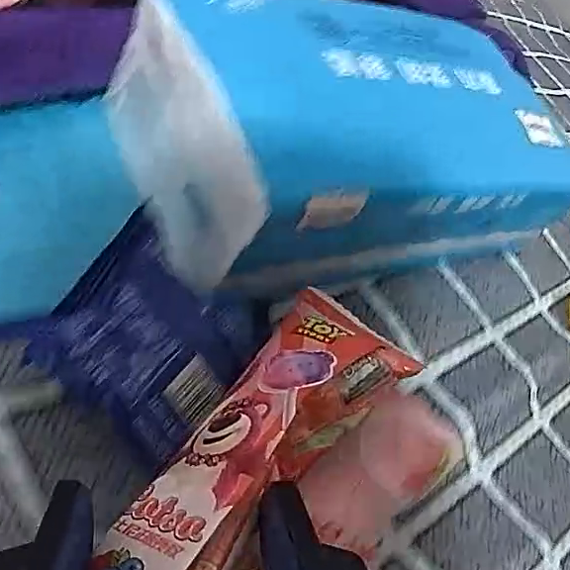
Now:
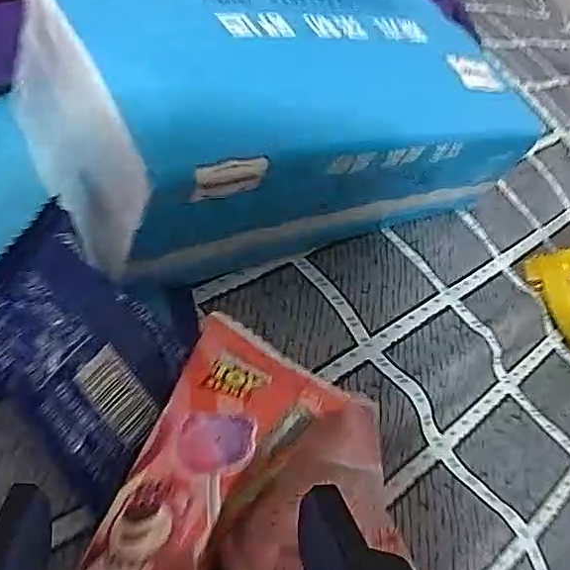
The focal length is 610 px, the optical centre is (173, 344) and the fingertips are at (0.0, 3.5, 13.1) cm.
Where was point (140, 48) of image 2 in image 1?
[261, 77]
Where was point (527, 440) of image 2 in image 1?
[555, 472]
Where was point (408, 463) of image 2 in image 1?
[452, 484]
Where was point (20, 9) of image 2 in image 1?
[129, 18]
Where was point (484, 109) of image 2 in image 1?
[546, 163]
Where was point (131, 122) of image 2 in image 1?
[255, 148]
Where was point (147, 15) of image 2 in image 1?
[266, 44]
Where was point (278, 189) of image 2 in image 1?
[366, 223]
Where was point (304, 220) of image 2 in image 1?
[378, 250]
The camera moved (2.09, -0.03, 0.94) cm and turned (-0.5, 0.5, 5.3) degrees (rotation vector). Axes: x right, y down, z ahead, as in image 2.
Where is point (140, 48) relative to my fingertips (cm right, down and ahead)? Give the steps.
Match in image 1: (261, 77)
Lens distortion: too large to triangulate
Depth ~ 12.9 cm
Right of the camera ~ -0.8 cm
Down from the camera ~ -6.8 cm
Offset = (right, down, depth) - fingertips = (-0.8, -6.8, 12.9) - (0.0, 3.5, 13.1) = (-0.8, -10.3, -0.2) cm
If I closed now, would that point be between the fingertips? no
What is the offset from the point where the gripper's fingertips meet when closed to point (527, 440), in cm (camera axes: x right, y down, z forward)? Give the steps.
Match in image 1: (555, 472)
Lens distortion: too large to triangulate
Depth ~ 17.1 cm
Right of the camera ~ 11.4 cm
Down from the camera ~ 3.1 cm
Offset = (right, down, depth) - fingertips = (11.4, 3.1, 17.1) - (0.0, 3.5, 13.1) = (11.4, -0.4, 4.0) cm
If I closed now, would that point be between the fingertips? no
